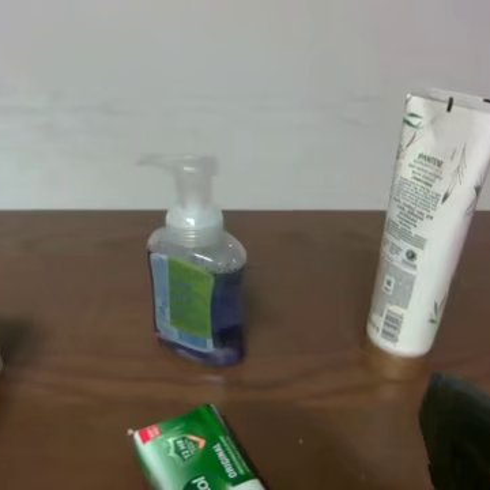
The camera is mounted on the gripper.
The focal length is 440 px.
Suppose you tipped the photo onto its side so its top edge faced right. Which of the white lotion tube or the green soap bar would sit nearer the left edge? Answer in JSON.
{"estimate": "the green soap bar"}

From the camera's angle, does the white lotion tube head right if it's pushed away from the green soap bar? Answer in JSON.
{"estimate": "yes"}

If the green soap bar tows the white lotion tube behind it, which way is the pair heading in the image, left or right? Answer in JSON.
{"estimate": "left"}

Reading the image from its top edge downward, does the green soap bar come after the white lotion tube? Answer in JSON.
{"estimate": "yes"}

